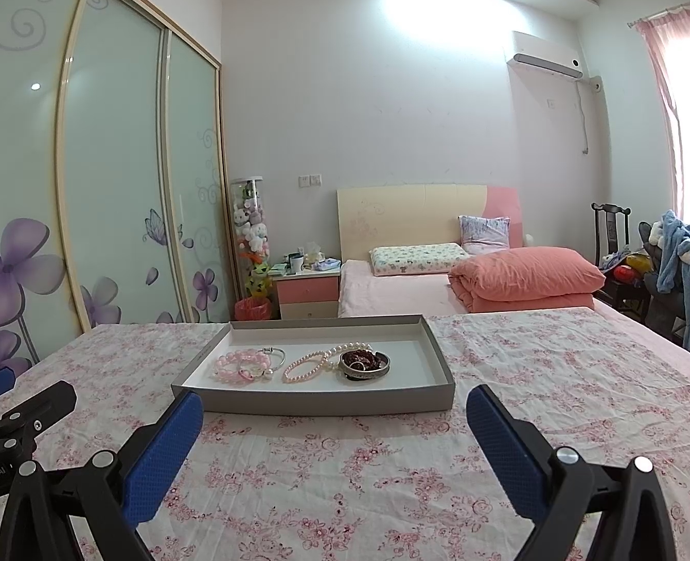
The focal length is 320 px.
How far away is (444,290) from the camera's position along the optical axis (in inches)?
65.63

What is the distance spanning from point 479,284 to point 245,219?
169.2 centimetres

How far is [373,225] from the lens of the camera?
7.745 ft

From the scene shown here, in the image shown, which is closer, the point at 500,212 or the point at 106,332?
the point at 106,332

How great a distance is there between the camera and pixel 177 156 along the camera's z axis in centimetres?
163.2

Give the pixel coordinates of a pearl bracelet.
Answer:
(304, 366)

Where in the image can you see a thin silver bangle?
(275, 353)

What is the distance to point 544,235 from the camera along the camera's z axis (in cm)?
240.6

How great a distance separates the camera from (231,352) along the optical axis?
477 mm

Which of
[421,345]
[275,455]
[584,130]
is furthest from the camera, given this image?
[584,130]

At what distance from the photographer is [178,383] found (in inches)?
13.46

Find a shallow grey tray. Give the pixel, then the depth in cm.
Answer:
(316, 401), 31.2 cm

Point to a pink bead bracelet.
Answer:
(235,366)

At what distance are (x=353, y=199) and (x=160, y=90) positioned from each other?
155.8 cm

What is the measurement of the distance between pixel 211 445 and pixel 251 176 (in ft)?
7.87

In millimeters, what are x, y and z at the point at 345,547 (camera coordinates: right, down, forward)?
(2, 186, 164)

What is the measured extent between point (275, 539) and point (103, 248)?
53.24 inches

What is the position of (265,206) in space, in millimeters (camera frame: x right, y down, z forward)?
(-622, -593, 2417)

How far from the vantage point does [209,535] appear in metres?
0.17

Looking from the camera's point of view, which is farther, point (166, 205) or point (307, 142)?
point (307, 142)

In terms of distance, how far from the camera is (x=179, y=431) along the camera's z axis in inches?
3.29
